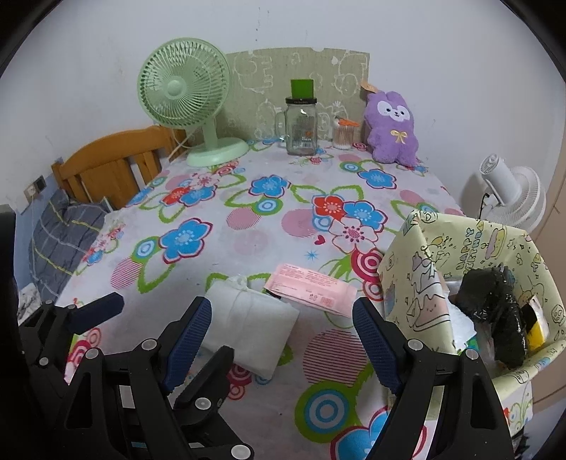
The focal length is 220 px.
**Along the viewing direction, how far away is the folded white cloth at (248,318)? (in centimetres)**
approx. 18 cm

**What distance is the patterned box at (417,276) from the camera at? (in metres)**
approx. 0.13 m

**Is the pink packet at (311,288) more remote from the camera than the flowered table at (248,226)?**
no

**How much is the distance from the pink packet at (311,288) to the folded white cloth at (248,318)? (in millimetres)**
approx. 73 mm

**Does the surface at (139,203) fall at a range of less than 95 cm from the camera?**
yes

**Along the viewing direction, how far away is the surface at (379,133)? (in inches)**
approx. 17 in

